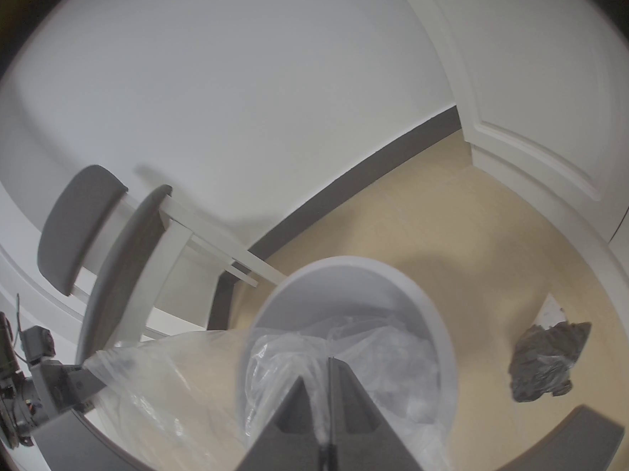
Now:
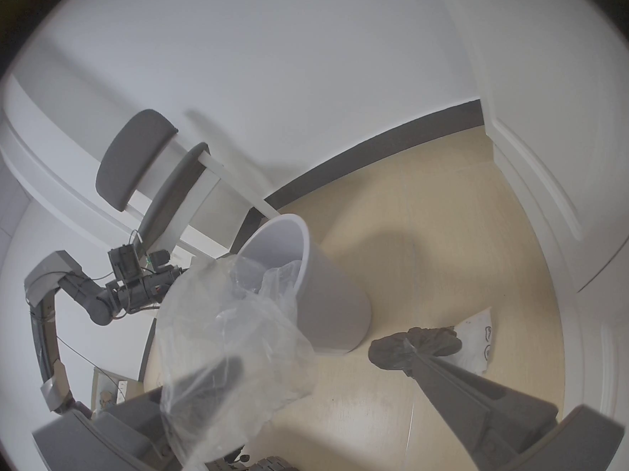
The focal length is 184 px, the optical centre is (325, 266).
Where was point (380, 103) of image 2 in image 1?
[351, 133]
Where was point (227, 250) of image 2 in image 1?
[204, 328]
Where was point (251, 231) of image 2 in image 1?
[227, 301]
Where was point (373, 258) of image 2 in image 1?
hidden
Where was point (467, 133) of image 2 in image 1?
[437, 147]
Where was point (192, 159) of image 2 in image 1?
[150, 208]
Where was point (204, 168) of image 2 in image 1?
[167, 222]
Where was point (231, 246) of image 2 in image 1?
[208, 323]
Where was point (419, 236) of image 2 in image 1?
[444, 253]
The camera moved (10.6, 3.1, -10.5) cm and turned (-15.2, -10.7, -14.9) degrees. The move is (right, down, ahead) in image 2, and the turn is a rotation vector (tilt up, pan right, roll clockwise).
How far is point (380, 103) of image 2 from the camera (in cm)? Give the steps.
In image 1: (351, 133)
Lens distortion: too large to triangulate
Depth ≈ 44.4 cm
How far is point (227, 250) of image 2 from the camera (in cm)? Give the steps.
In image 1: (204, 328)
Lens distortion: too large to triangulate
Depth ≈ 86.0 cm
